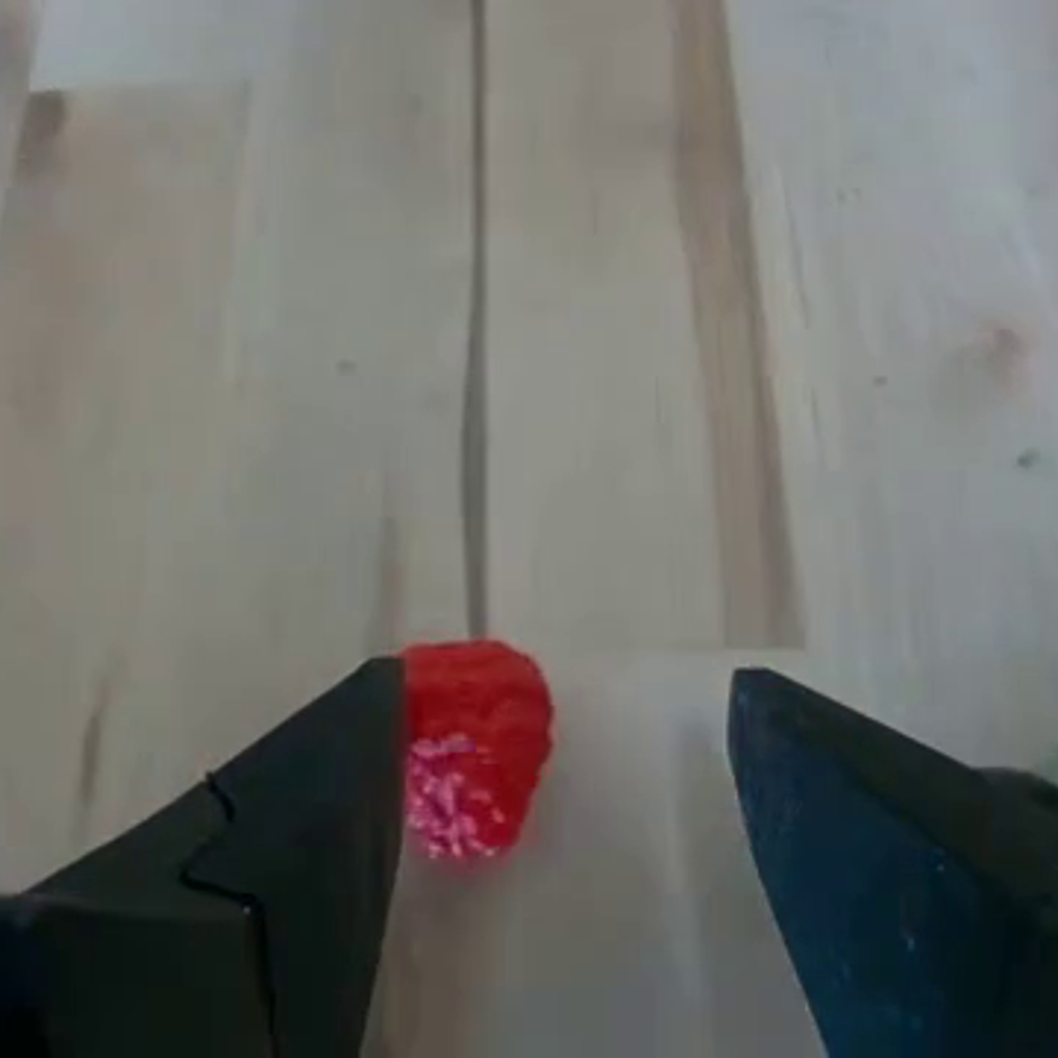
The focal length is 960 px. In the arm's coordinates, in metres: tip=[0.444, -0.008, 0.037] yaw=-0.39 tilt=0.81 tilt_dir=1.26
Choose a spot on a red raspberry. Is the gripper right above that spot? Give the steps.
Red raspberry: pixel (474, 747)
Going straight down, the gripper lands at: (573, 745)
Gap right in the image ≈ -0.011 m
Gap up in the image ≈ -0.004 m
Image right, in the arm's axes = (cos(yaw), sin(yaw)) = (cos(-0.39), sin(-0.39)) = (0.925, -0.380)
Image up, in the arm's axes = (-sin(yaw), cos(yaw)) = (0.380, 0.925)
Move = gap right × image right + gap up × image up = -0.011 × (0.925, -0.380) + (-0.004) × (0.380, 0.925) = (-0.012, 0.000) m
New position = tip + move = (0.444, -0.008) + (-0.012, 0.000) = (0.432, -0.008) m
Length of the move = √((-0.012)² + 0.000²) = 0.012 m
Lined up (within 0.02 m)? 0.012 < 0.02, so yes
